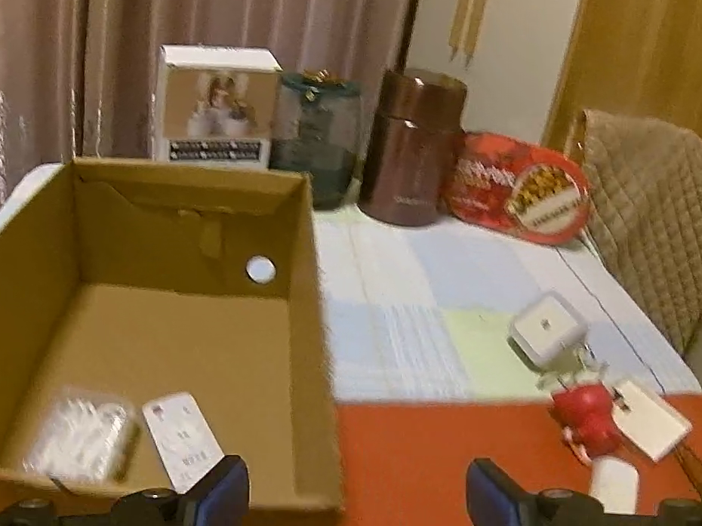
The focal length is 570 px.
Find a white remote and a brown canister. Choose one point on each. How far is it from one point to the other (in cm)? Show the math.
White remote: at (183, 437), depth ≈ 36.0 cm
Brown canister: at (414, 146), depth ≈ 66.3 cm
Gap in the image plane ≈ 34.8 cm
Depth gap = 66.3 - 36.0 = 30.3 cm
Total distance = sqrt(gap in the image plane^2 + depth gap^2) = sqrt(34.8^2 + 30.3^2) = 46.1 cm
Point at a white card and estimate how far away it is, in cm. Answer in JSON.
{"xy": [651, 422], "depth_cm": 47.8}
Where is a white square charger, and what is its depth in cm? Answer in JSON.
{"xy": [546, 327], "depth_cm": 51.4}
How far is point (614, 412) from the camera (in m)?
0.484
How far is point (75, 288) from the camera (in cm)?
47.4
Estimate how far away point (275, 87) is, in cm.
59.5
